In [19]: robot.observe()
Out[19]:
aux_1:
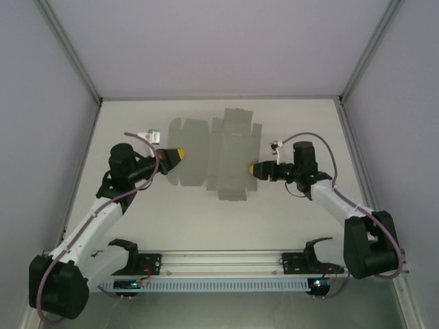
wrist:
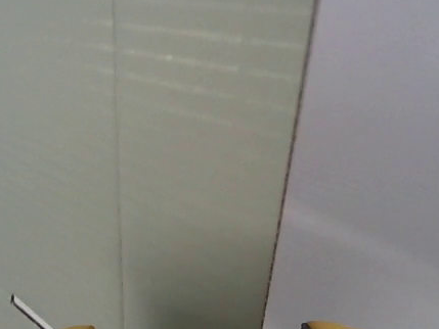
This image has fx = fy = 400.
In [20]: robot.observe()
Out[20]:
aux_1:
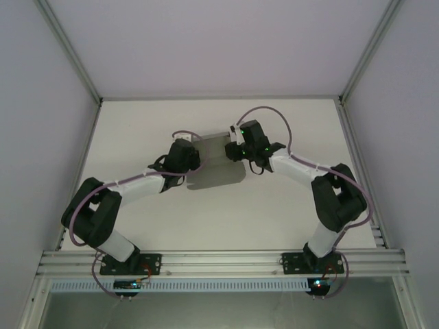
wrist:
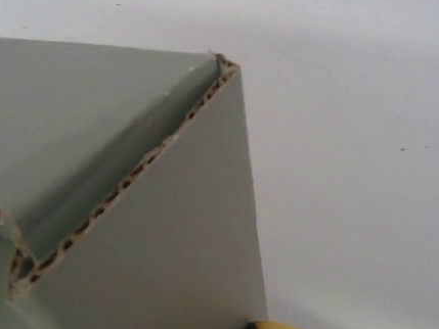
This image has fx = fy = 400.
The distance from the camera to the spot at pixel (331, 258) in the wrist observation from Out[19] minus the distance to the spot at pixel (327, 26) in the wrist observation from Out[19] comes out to -2.7 inches.
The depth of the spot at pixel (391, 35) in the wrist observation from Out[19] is 9.8 inches.
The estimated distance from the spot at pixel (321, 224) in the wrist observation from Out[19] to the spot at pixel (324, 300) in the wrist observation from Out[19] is 1.7 inches.
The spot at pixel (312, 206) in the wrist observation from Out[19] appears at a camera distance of 9.3 inches.
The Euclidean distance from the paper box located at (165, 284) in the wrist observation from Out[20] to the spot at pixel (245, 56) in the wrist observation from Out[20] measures 8.5 inches.
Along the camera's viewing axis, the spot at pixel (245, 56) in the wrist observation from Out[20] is 10.1 inches out.
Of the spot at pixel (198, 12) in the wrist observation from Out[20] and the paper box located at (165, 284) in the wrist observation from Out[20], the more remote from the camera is the spot at pixel (198, 12) in the wrist observation from Out[20].
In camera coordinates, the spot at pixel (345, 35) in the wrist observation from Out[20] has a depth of 9.7 inches.
